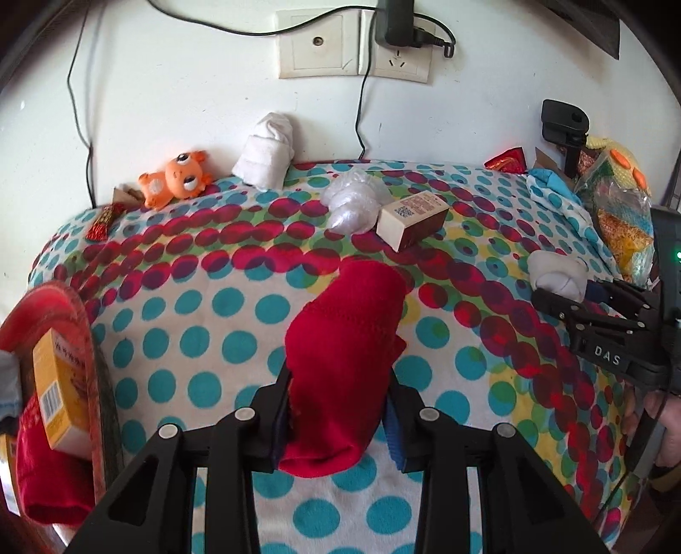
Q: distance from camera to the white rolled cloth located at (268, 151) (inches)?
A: around 9.0 in
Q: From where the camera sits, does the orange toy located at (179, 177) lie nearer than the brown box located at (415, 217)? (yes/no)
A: no
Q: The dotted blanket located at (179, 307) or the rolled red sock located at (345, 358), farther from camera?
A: the dotted blanket
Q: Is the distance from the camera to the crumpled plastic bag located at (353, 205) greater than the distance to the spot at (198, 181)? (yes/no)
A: no
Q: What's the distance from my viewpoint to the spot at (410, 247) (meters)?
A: around 0.215 m
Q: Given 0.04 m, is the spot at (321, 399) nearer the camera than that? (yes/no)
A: no
